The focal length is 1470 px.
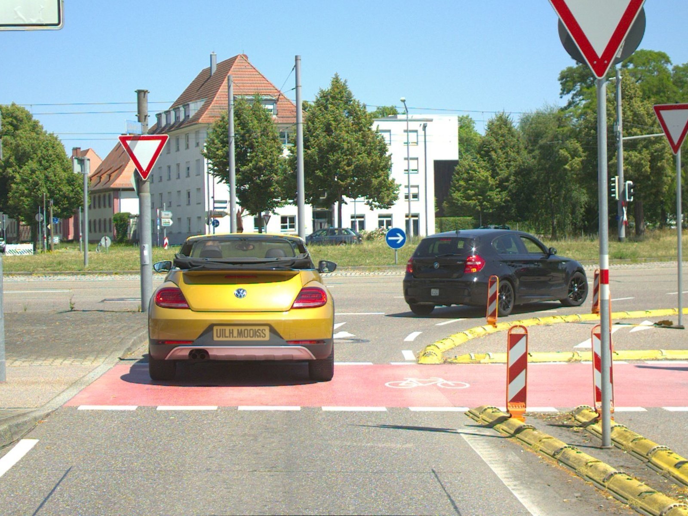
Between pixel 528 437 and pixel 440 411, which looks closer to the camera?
pixel 528 437

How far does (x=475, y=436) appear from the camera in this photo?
10.9m

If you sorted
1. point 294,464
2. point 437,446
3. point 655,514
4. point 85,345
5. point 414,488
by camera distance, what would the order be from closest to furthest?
point 655,514 < point 414,488 < point 294,464 < point 437,446 < point 85,345

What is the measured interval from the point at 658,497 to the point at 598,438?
9.04ft

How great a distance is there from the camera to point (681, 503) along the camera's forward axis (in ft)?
27.4

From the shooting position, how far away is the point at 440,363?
16063mm

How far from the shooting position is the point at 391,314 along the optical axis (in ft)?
82.3

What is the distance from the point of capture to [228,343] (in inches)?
528

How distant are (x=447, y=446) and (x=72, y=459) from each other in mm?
2611

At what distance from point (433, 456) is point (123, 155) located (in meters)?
15.2

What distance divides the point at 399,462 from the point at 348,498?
4.68 feet

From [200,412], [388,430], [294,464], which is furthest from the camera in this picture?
[200,412]

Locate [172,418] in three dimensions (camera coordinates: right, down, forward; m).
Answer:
(-1.38, 1.28, 11.83)

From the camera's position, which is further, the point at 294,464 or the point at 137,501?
the point at 294,464

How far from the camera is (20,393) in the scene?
13.5m

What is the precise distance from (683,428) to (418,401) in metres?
2.45

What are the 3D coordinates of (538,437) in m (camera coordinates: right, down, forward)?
(1.38, 1.26, 10.49)

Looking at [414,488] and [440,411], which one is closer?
[414,488]

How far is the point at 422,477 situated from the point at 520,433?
6.31 ft

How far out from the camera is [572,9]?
10032 millimetres

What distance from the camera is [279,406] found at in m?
12.5

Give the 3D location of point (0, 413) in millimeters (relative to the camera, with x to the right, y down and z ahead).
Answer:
(-2821, 1269, 12062)

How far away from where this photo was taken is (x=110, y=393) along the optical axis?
1338cm
